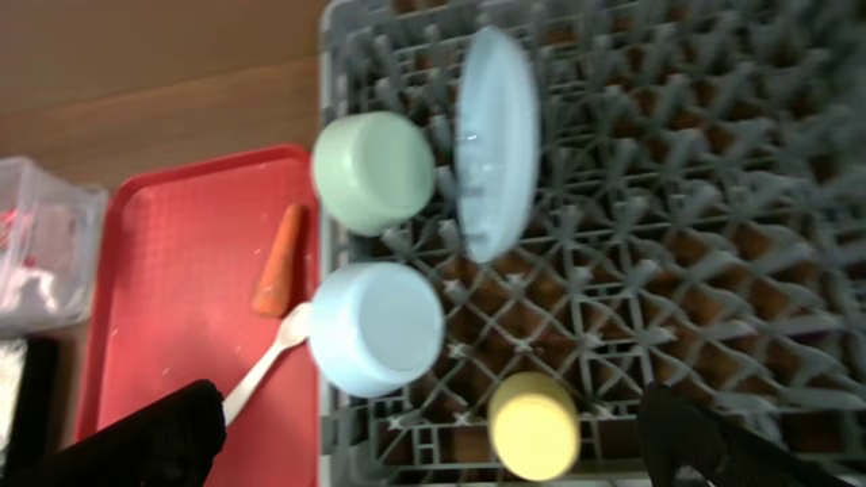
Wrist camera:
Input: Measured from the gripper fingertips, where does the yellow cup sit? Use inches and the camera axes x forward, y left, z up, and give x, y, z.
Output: (8.1, -2.9, -3.2)
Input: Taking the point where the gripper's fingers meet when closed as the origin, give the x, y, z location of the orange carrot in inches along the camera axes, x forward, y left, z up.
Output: (14.3, 6.4, -0.9)
